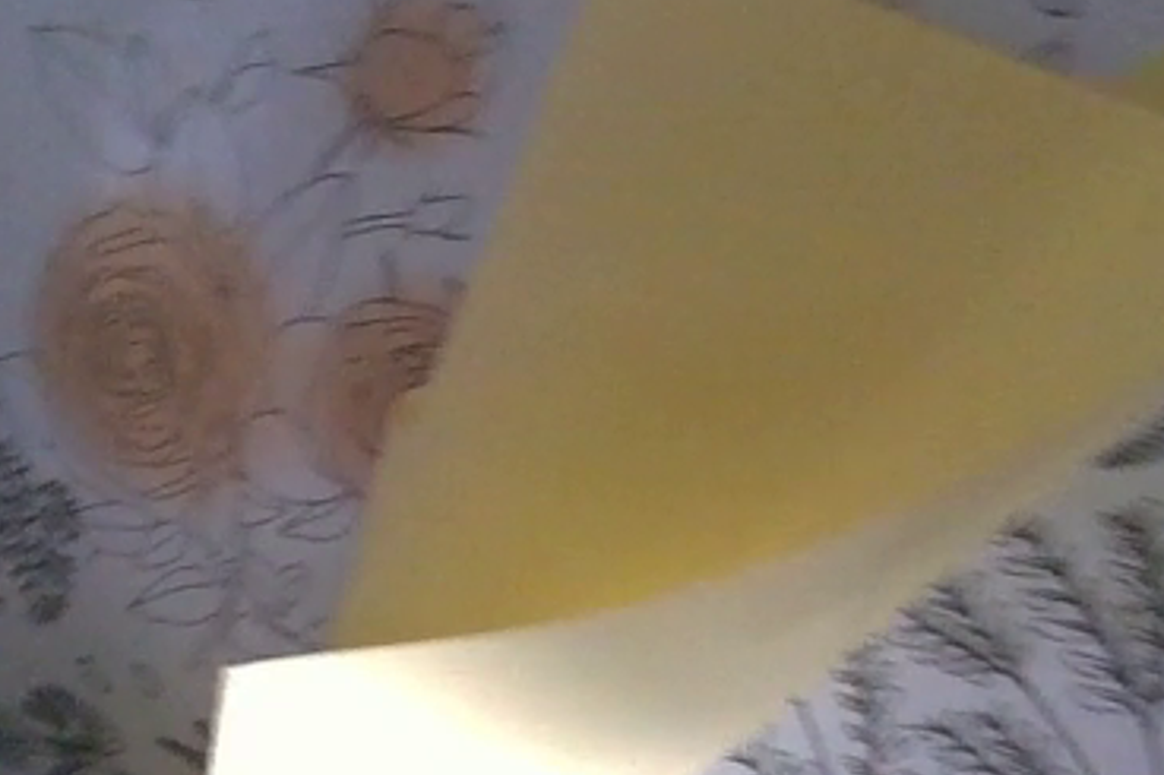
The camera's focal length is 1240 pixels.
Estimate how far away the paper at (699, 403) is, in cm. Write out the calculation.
Physical size: about 6.2 cm
Opposite edges: (518, 182), (881, 625)
Apparent size = sqrt((881 - 518)^2 + (625 - 182)^2) = 573 px
Distance = focal length * physical size / apparent size = 1240 * 6.2 / 573 = 13.4 cm
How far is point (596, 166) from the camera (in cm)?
13.2
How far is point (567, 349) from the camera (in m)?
0.14
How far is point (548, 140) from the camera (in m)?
0.13
